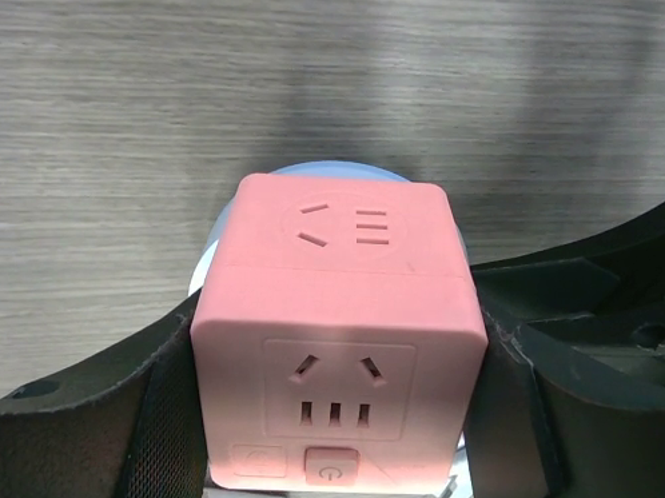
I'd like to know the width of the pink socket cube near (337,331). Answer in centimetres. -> 5.6 centimetres.
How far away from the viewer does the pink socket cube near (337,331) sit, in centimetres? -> 9.7 centimetres.
